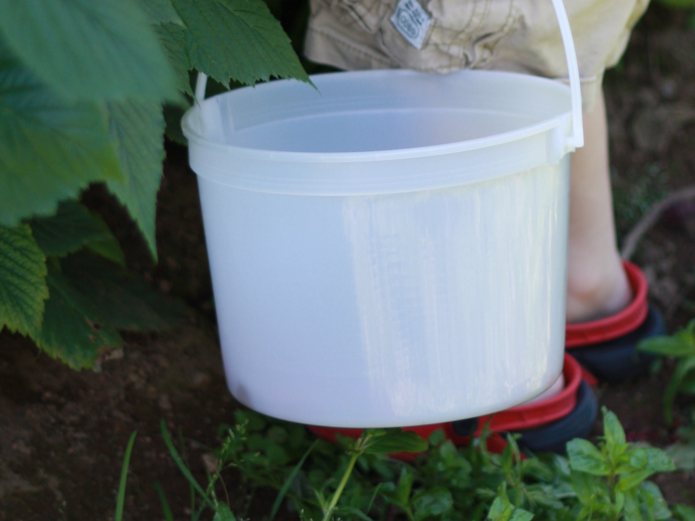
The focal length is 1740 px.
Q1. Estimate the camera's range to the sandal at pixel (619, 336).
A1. 117.0 centimeters

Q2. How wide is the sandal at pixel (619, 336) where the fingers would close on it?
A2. 7.4 centimeters

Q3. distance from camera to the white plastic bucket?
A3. 88.4 centimeters

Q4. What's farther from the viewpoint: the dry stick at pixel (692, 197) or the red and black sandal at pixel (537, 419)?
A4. The dry stick

